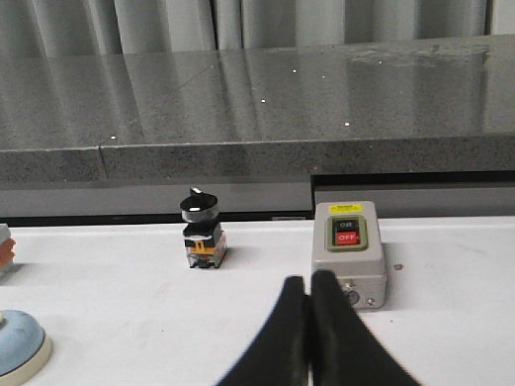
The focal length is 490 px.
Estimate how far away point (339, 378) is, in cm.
7.2
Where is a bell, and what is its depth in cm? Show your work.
Position in the image: (13, 348)
Edge pixels: (22, 312), (22, 383)
Size in pixels = 383 − 312 = 71 px
True size ≈ 5.0 cm
Distance from the camera = focal length × true size ÷ size in pixels = 490 × 5.0 ÷ 71 = 34.5 cm
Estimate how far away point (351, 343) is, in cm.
8.1
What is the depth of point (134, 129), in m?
0.569
